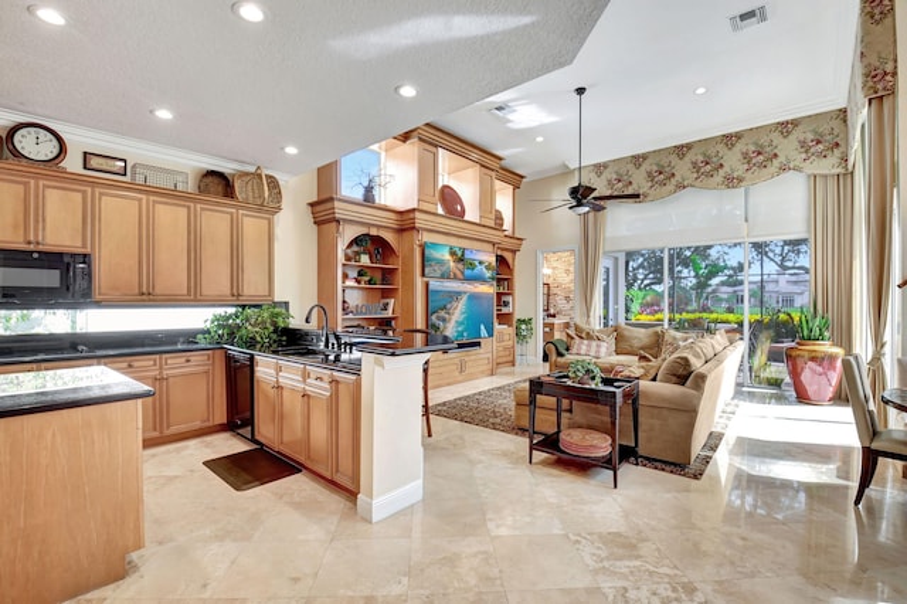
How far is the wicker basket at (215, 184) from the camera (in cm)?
435.4
